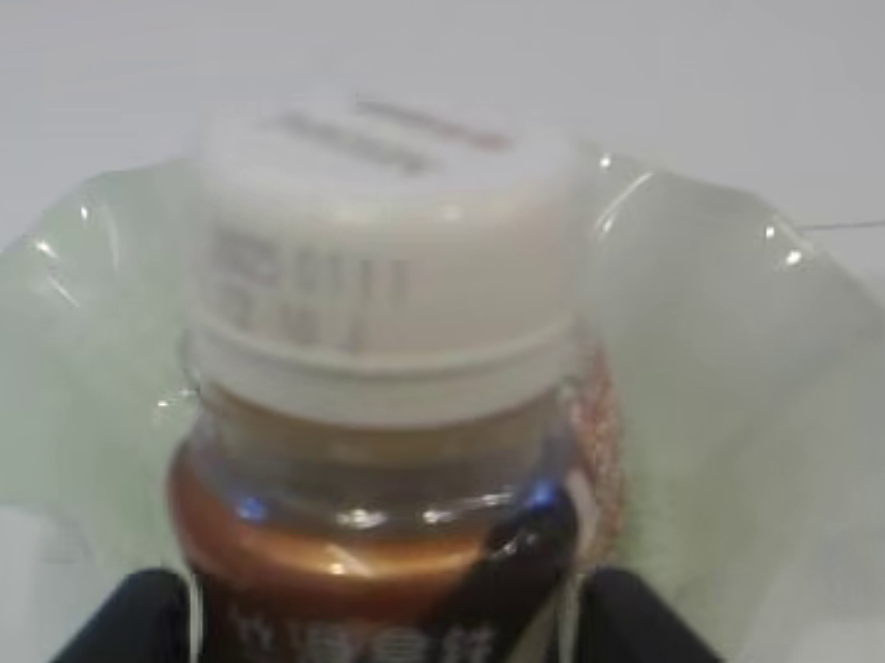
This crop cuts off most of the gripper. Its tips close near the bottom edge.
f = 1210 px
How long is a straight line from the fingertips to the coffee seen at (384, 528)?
0.026 m
